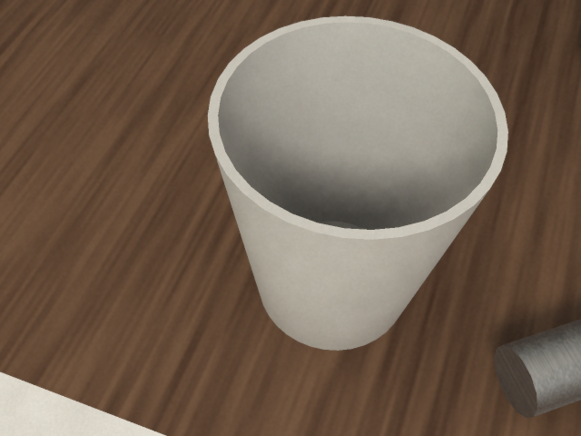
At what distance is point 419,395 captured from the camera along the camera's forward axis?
0.254 meters

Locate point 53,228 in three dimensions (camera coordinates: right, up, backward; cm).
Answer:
(-10.3, -0.5, -29.2)

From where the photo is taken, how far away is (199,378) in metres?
0.256

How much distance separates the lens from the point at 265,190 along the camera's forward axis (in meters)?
0.257

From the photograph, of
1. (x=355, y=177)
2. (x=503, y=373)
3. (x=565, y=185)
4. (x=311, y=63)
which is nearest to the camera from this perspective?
(x=311, y=63)

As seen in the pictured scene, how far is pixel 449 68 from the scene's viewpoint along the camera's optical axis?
0.216m

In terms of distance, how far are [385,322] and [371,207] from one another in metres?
0.054

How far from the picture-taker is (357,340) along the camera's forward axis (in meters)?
0.254

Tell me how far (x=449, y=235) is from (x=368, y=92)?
2.82 inches

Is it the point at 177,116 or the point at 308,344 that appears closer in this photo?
the point at 308,344

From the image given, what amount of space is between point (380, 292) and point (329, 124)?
0.073 m

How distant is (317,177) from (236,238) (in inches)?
1.83

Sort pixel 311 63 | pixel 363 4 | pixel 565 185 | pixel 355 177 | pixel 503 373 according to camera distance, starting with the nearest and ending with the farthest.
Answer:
pixel 311 63
pixel 503 373
pixel 355 177
pixel 565 185
pixel 363 4

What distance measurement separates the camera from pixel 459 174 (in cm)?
22.3

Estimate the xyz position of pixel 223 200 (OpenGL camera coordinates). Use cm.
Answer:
(-3.0, 0.8, -30.3)

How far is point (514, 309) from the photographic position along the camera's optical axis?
27.5 centimetres

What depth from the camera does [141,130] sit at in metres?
0.325

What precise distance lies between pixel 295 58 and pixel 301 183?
60 mm

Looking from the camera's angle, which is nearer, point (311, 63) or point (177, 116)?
point (311, 63)

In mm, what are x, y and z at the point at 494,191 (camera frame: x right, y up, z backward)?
(93, 12, -309)

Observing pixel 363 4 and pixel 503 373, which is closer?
pixel 503 373

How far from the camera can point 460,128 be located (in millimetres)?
220

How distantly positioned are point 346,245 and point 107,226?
0.490ft
